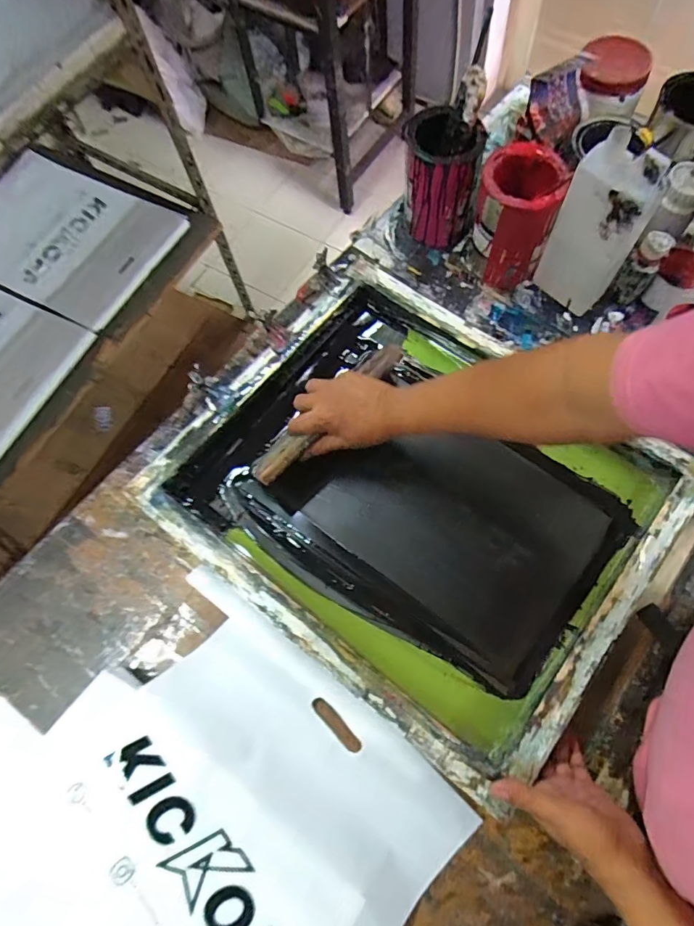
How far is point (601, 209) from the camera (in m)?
0.58
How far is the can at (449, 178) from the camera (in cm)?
69.4
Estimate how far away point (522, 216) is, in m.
0.61
